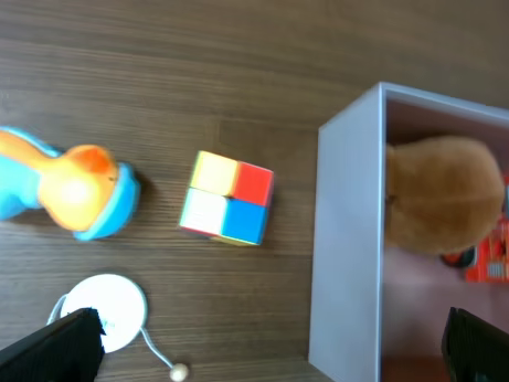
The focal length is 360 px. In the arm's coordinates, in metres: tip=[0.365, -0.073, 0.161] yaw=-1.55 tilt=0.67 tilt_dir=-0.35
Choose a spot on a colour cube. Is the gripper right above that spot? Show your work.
Colour cube: pixel (225, 208)
Going straight down, the gripper lands at: (205, 281)
Gap right in the picture ~ 0.006 m
Gap up in the picture ~ 0.048 m
Picture right, in the arm's axes = (cos(yaw), sin(yaw)) = (cos(-1.55), sin(-1.55)) = (0.021, -1.000)
Picture up, in the arm's axes = (-sin(yaw), cos(yaw)) = (1.000, 0.021)
Move = gap right * picture right + gap up * picture up = 0.006 * (0.021, -1.000) + 0.048 * (1.000, 0.021) = (0.048, -0.005) m
Goal = tip + move = (0.365, -0.073) + (0.048, -0.005) = (0.413, -0.078) m
Length of the move = sqrt(0.048**2 + (-0.005)**2) = 0.048 m
Lined up (within 0.02 m)? 0.048 >= 0.02, so no
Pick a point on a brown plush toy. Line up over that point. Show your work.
Brown plush toy: pixel (444, 176)
Going straight down, the gripper lands at: (205, 281)
Gap right in the picture ~ 0.148 m
Gap up in the picture ~ 0.073 m
Picture right, in the arm's axes = (cos(yaw), sin(yaw)) = (cos(-1.55), sin(-1.55)) = (0.021, -1.000)
Picture up, in the arm's axes = (-sin(yaw), cos(yaw)) = (1.000, 0.021)
Move = gap right * picture right + gap up * picture up = 0.148 * (0.021, -1.000) + 0.073 * (1.000, 0.021) = (0.076, -0.146) m
Goal = tip + move = (0.365, -0.073) + (0.076, -0.146) = (0.441, -0.219) m
Length of the move = sqrt(0.076**2 + (-0.146)**2) = 0.165 m
Lined up already (within 0.02 m)? 0.165 >= 0.02, so no
